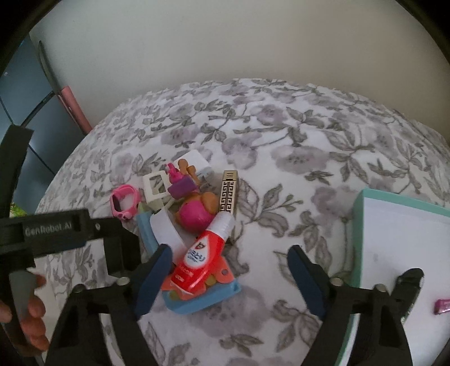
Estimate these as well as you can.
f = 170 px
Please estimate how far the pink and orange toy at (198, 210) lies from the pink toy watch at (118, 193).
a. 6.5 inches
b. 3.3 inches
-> a
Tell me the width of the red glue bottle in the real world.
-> 0.9 inches
